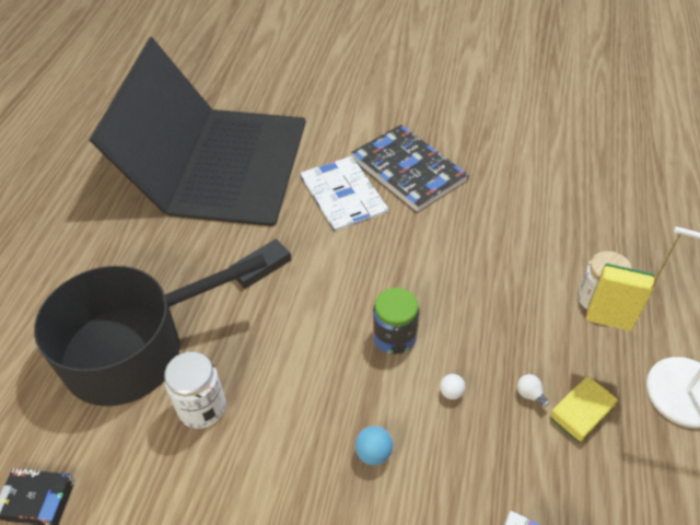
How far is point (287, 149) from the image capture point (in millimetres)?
1486

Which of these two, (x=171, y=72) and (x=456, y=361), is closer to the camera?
(x=456, y=361)

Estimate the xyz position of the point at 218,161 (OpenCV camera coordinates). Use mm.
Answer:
(-277, -213, 1464)

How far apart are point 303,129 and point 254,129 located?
0.108 metres

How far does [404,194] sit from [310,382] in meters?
0.451

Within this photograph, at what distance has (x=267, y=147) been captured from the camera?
1.492 meters

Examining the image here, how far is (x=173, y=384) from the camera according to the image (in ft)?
3.315

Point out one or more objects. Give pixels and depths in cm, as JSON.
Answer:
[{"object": "bulb", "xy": [532, 389], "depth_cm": 108.2}, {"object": "sponge", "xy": [583, 409], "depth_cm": 106.4}, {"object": "jar", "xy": [195, 389], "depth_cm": 100.5}, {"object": "book", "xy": [409, 167], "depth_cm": 143.3}]

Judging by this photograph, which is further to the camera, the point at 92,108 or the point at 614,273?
the point at 92,108

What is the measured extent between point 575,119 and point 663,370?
666 millimetres

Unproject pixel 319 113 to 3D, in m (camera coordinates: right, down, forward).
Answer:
(-0.068, -0.342, 1.582)

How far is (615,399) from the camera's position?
3.522 feet

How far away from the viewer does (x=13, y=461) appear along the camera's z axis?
1.064m

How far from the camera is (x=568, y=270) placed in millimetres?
1276

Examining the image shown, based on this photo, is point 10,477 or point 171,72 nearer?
point 10,477

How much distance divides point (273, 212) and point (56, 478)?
1.990 ft

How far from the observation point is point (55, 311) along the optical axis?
1.138 metres

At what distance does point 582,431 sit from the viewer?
1.041m
